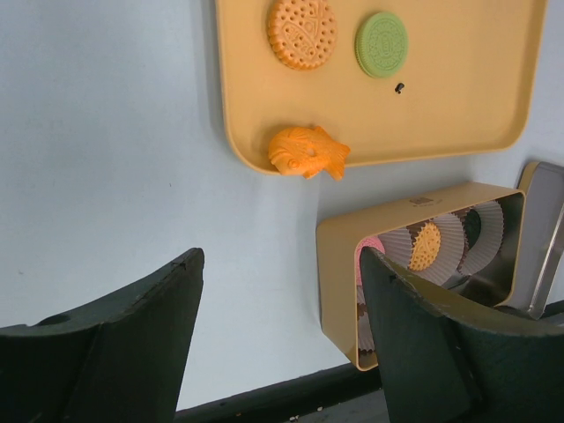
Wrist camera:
> If we only count the gripper's forward direction, how far is the lid at [541, 182] from the fingertips (inches)?
7.8 inches
> What's the approach-axis offset to the orange fish-shaped snack at [304, 152] from the fingertips (inches)?
3.6 inches
> Does the orange cookie at [302, 25] appear on the left or right relative to the tool tip?
right
> Exercise: find the lateral displacement from the fingertips to the paper cup at [486, 247]. (in inches)
right 8.0 inches
> Quick one: lateral offset from the jaws to the lid at [541, 182] (inches)?
right 11.8 inches
> Please say if the orange fish-shaped snack at [304, 152] is on the left or right of the tool.
right
